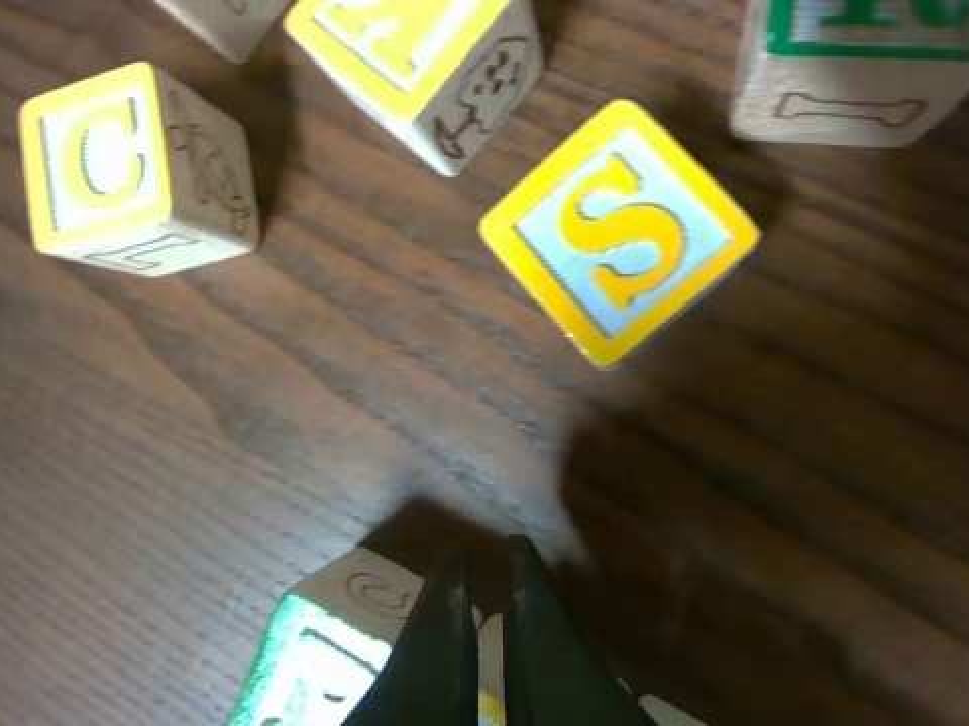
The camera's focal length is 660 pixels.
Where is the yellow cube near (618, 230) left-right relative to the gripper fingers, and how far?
22 mm to the right.
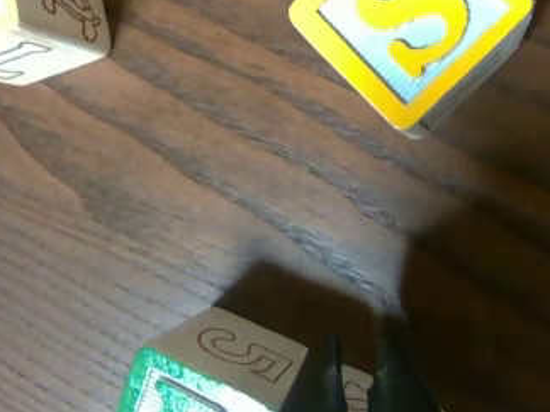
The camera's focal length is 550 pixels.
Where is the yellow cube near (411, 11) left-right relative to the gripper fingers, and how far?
12 mm to the right.
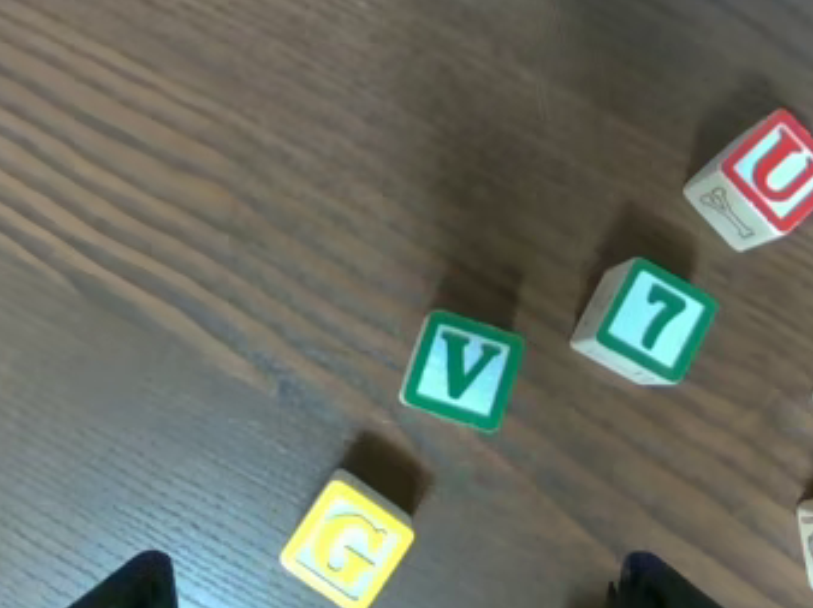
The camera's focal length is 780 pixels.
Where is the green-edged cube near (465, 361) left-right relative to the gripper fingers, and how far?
24 mm to the right.
